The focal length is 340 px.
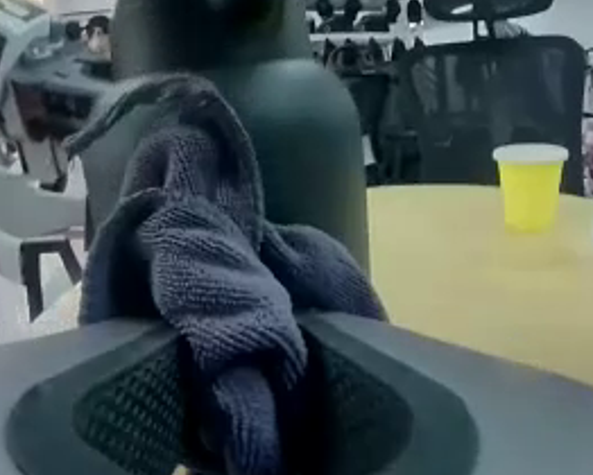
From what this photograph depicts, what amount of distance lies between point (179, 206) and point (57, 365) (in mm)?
53

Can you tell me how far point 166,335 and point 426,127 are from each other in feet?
3.203

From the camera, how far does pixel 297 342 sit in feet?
0.290

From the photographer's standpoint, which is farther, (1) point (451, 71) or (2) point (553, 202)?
(1) point (451, 71)

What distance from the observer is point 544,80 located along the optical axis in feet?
2.567

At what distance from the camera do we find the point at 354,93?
1685 millimetres

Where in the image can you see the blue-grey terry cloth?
[204,227]

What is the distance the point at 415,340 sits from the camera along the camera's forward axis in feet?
0.319

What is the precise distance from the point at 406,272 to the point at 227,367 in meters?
0.243

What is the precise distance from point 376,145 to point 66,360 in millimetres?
1982

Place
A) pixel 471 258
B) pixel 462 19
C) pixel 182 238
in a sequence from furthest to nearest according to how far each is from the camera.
pixel 462 19
pixel 471 258
pixel 182 238

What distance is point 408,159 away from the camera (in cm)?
194.0

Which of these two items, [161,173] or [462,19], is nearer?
[161,173]

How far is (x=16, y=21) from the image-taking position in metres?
0.157

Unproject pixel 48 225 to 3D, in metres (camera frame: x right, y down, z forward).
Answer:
(-0.850, -0.001, 1.024)

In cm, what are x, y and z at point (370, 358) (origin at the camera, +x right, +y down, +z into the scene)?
(1.9, 3.2, 9.2)

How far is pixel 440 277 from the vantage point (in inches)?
11.26

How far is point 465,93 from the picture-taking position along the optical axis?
0.867m
